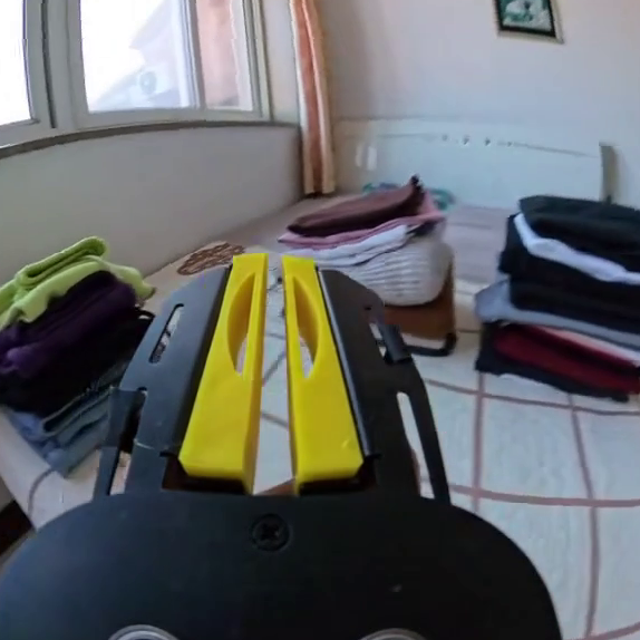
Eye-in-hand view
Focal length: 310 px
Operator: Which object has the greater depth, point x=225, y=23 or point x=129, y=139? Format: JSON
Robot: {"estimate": "point x=225, y=23"}
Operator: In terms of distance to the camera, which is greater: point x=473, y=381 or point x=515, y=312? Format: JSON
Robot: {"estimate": "point x=473, y=381"}
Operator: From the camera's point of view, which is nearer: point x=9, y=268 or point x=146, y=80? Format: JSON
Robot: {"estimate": "point x=9, y=268"}
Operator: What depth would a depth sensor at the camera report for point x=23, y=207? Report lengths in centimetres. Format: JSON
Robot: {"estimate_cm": 65.6}
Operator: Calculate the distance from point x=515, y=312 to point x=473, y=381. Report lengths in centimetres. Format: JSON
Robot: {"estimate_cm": 17.6}
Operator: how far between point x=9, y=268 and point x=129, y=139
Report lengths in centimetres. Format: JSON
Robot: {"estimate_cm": 68.0}
